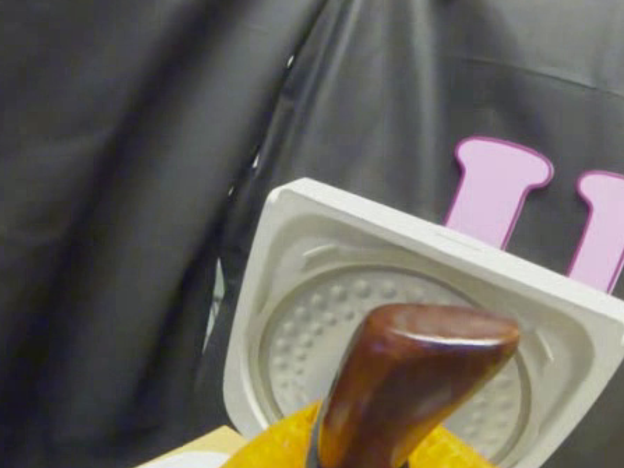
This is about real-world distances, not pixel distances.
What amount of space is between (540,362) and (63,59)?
0.654 meters

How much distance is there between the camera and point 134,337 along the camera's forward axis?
64.5cm

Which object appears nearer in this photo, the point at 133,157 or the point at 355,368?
the point at 355,368

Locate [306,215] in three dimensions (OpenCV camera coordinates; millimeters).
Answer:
(-3, -10, 214)

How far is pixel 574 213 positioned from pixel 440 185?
0.191 meters

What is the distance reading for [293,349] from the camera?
0.235 meters

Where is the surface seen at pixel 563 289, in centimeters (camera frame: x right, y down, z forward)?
(10.9, 2.9, 17.3)

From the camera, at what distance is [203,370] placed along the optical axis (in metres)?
0.650

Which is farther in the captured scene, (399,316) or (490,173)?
(490,173)

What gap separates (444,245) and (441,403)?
0.131 metres

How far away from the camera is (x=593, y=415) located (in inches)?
17.89

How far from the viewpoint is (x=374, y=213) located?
0.213m

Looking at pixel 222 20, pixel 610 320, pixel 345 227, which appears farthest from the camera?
pixel 222 20

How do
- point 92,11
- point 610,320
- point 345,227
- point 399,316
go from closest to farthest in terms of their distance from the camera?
point 399,316 → point 610,320 → point 345,227 → point 92,11

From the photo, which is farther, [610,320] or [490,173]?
[490,173]

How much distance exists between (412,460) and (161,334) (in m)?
0.621

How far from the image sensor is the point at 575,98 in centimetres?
52.0

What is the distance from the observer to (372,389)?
7.5 centimetres

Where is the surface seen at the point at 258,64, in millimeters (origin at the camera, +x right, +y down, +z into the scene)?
(-82, -274, 603)

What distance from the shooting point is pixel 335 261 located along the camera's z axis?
0.715 feet

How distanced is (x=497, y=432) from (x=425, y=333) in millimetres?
164

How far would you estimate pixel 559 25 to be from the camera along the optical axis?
52.0 cm

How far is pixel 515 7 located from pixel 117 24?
1.908ft
